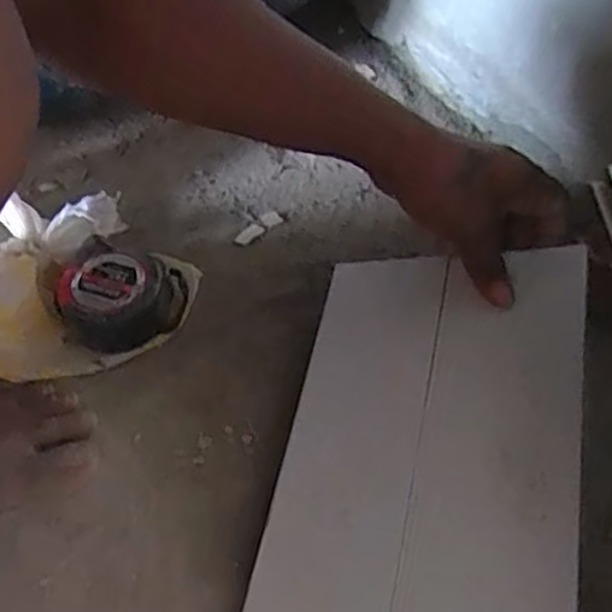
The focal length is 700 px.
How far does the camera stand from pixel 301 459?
1.437ft

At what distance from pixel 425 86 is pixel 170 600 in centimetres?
52.7

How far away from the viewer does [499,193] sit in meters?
0.405

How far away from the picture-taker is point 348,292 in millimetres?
488

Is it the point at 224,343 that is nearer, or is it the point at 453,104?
the point at 224,343

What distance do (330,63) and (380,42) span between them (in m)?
0.407

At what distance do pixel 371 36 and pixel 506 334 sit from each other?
1.499 ft

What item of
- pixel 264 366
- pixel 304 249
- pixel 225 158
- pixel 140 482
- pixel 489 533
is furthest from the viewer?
pixel 225 158

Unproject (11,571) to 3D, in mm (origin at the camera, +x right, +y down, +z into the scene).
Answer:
(-179, 161, 424)

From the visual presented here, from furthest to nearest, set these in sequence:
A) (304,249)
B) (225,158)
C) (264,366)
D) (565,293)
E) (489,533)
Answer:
(225,158), (304,249), (264,366), (565,293), (489,533)

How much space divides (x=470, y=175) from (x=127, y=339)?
0.264 meters

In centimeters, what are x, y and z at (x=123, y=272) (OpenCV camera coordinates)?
(-13.2, -2.4, 50.3)

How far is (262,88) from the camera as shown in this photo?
0.386 m

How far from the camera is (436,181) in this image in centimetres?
40.0

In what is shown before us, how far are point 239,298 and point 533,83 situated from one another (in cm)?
30.5

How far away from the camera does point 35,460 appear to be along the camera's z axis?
447 mm

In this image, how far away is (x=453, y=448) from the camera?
0.395 m

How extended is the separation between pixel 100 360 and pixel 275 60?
0.810 ft

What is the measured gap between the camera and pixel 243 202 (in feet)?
2.035

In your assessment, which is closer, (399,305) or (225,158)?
(399,305)

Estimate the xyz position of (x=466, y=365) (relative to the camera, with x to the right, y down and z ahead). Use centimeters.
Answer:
(9.5, 3.5, 41.5)

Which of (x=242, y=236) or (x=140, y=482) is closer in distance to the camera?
(x=140, y=482)

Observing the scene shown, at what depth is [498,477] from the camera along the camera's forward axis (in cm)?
37.3
